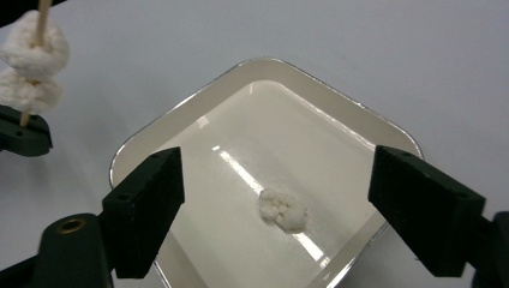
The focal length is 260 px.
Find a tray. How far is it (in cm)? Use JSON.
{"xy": [268, 130], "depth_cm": 18.8}
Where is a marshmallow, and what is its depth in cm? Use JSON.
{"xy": [37, 63], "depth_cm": 11.7}
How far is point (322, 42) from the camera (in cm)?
23.8
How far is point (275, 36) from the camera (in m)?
0.26
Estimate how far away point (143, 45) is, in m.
0.28
